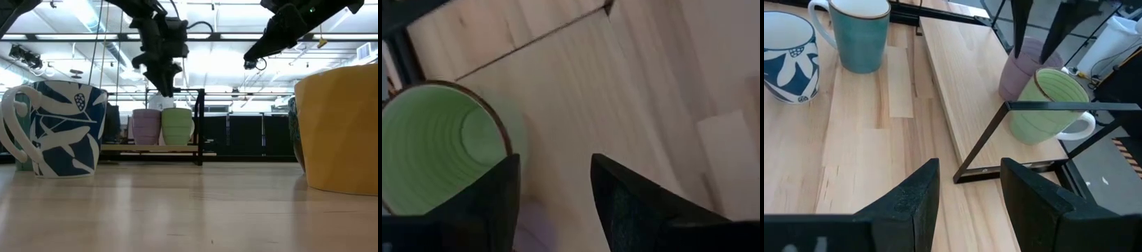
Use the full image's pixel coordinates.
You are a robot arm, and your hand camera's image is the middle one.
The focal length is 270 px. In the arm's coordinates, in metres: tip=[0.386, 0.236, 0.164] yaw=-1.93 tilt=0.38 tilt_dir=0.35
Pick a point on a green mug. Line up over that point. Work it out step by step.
Green mug: pixel (435, 147)
Where the gripper would land: (585, 134)
Error right in the picture ≈ -0.109 m
Error up in the picture ≈ -0.007 m
Picture right, in the arm's axes = (cos(yaw), sin(yaw)) = (cos(-1.93), sin(-1.93)) = (-0.352, -0.936)
Picture up, in the arm's axes = (-sin(yaw), cos(yaw)) = (0.936, -0.352)
Move = error right × picture right + error up × picture up = -0.109 × (-0.352, -0.936) + (-0.007) × (0.936, -0.352) = (0.032, 0.104) m
Target = tip + move = (0.386, 0.236) + (0.032, 0.104) = (0.418, 0.340) m
Length of the move = √(0.032² + 0.104²) = 0.109 m
Lined up before moving (within 0.02 m)? 0.109 ≥ 0.02, so no
